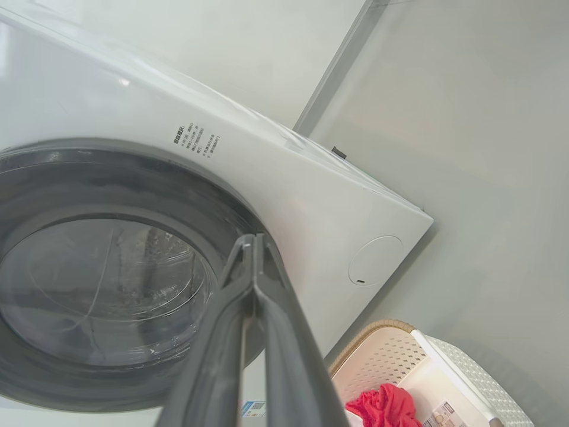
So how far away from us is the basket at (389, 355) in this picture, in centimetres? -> 47.8 centimetres
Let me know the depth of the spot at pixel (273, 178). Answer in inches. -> 16.3 inches
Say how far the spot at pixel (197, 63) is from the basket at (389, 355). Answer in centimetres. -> 89.9 centimetres
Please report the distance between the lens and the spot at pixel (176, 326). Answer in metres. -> 0.520 metres
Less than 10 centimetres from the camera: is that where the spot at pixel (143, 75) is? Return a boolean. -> false
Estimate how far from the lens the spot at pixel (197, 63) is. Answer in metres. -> 0.886 metres
